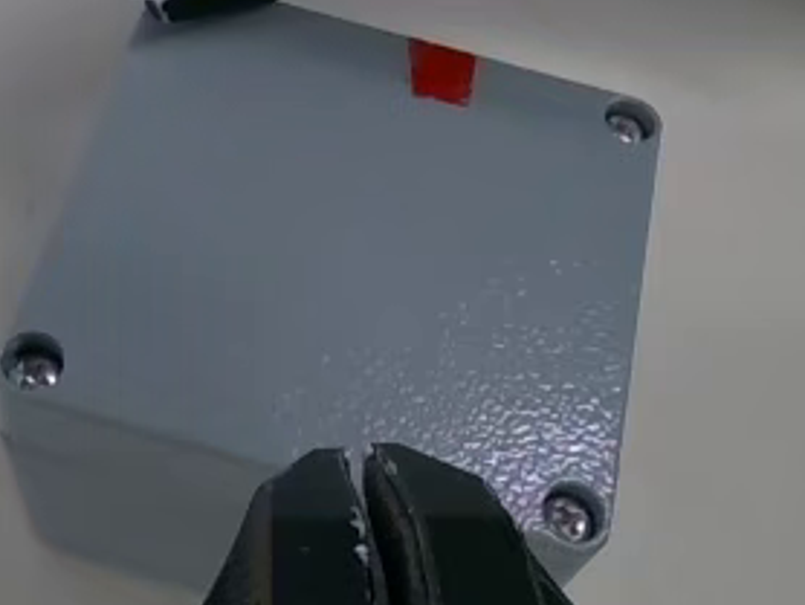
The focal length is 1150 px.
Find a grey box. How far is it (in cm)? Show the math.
Pixel: (302, 256)
Opposite edges: (38, 271), (633, 344)
Apparent span = √((633 - 38)² + (344 - 271)²) = 599 px
Real span ≈ 7.2 cm
Distance = focal length × real span / apparent span = 1150 × 7.2 / 599 = 13.8 cm
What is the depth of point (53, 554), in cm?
18.1
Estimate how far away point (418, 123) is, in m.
0.149
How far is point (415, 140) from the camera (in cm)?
14.8
